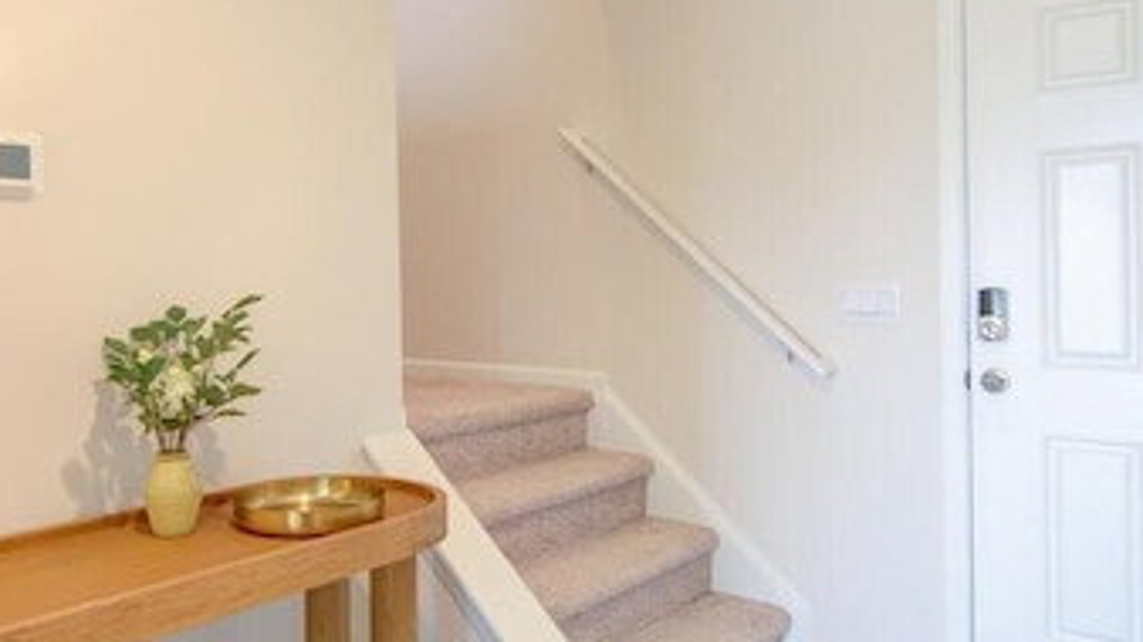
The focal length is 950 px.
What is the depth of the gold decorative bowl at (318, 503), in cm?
195.7
